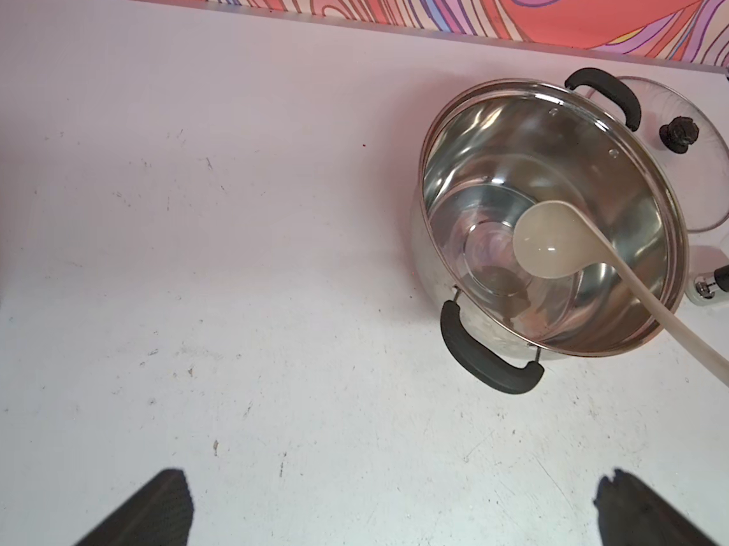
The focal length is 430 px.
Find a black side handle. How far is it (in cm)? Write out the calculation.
Location: (587, 77)
Edge pixels: (575, 72), (641, 115)
Span in pixels = sqrt((641 - 575)**2 + (115 - 72)**2) = 79 px
True span ~ 8.0 cm
Depth = focal length * true span / span in pixels = 430 * 8.0 / 79 = 43.5 cm
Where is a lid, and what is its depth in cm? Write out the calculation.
Location: (676, 133)
Edge pixels: (649, 80), (724, 221)
Span in pixels = sqrt((724 - 649)**2 + (221 - 80)**2) = 160 px
True span ~ 23.0 cm
Depth = focal length * true span / span in pixels = 430 * 23.0 / 160 = 61.8 cm
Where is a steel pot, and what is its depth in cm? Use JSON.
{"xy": [523, 144], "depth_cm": 46.9}
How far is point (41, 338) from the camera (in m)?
0.354
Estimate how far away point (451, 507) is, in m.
0.373
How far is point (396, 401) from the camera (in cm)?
39.7
